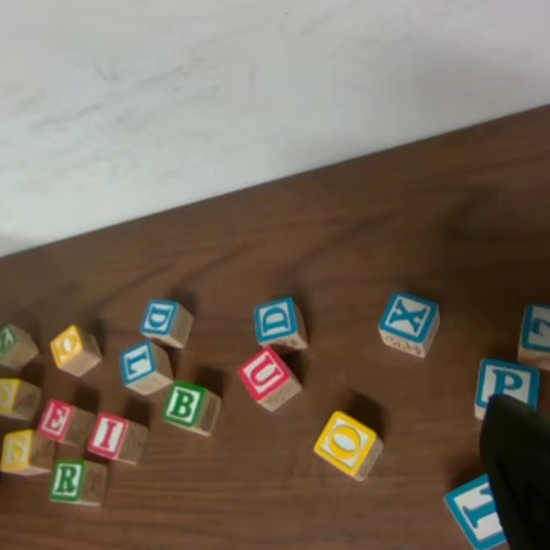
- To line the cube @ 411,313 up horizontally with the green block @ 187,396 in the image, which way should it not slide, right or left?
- right
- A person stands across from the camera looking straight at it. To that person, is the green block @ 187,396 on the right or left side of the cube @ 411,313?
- right
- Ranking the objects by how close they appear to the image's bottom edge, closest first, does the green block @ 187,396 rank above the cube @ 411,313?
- yes
